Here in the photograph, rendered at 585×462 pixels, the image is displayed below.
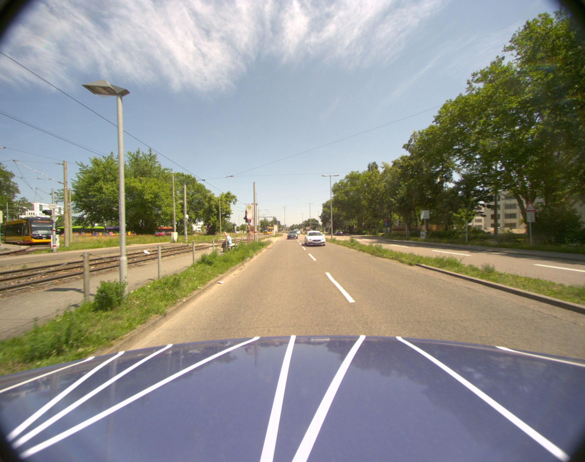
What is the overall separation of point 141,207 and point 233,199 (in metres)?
22.6

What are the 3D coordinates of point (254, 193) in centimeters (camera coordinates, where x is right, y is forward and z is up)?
(-471, 2480, 481)

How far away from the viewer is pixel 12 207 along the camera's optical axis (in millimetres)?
46594

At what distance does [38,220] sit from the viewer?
81.8 feet

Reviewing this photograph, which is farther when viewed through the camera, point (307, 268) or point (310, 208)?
point (310, 208)

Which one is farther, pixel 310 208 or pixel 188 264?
pixel 310 208

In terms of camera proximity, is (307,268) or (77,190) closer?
(307,268)

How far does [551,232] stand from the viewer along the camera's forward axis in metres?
16.1

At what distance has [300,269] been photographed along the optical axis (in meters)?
8.77

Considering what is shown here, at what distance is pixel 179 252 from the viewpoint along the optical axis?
16.2 meters

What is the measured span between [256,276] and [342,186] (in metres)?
62.8

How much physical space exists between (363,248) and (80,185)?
181ft

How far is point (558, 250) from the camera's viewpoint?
1225cm

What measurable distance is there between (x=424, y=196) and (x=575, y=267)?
23.2 metres

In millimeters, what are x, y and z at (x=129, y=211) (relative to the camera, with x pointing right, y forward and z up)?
(-35585, 44559, 4829)

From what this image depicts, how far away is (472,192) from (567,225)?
21.0 feet

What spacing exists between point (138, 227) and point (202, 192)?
66.7 feet

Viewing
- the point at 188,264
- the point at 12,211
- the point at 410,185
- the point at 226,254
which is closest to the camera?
the point at 188,264

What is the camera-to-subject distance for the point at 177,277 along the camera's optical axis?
6.60 metres

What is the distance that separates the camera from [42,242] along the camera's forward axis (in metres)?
24.8

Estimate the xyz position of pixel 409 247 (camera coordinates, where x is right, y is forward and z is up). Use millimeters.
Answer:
(9428, 16757, -1142)

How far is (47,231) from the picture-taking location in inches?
1010

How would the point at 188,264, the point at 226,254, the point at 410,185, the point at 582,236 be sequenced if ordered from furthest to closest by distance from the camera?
the point at 410,185 → the point at 582,236 → the point at 226,254 → the point at 188,264
